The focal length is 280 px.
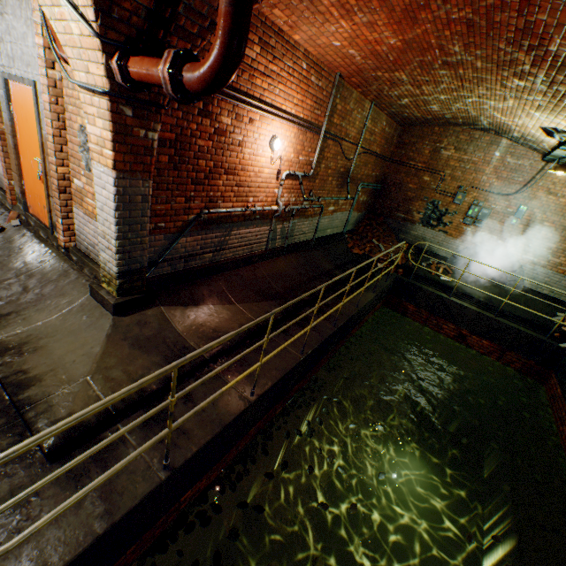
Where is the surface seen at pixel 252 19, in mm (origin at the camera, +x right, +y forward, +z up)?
(-415, 3848, 3577)

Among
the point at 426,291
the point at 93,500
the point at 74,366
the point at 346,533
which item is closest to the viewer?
the point at 93,500

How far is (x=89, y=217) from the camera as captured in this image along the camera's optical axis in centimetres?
412

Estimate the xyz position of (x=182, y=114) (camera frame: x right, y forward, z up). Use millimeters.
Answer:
(-1291, 3641, 2167)

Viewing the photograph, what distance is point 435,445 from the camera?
9.45 m

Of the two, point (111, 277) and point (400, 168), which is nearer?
point (111, 277)

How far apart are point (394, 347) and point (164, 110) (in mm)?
9648

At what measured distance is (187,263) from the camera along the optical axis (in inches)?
190

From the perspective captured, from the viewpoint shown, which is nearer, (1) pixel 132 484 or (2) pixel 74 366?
(1) pixel 132 484

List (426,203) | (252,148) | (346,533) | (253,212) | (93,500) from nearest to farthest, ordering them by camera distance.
(93,500) → (252,148) → (253,212) → (346,533) → (426,203)

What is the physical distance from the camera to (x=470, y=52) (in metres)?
4.17

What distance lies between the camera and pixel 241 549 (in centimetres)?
584

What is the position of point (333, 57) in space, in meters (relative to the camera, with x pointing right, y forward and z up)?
(0.92, 5.10, 4.07)

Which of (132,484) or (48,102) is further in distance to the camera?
(48,102)

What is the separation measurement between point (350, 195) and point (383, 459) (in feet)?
28.0

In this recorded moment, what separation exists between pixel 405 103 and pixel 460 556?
443 inches

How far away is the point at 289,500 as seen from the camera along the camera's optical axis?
6965 mm

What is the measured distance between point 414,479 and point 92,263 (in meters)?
10.2

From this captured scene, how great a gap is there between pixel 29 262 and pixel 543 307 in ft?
43.1

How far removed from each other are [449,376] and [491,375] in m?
1.12

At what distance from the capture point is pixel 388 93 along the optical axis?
6.80 m

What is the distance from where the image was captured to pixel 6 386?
114 inches

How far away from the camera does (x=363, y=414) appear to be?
33.1 ft
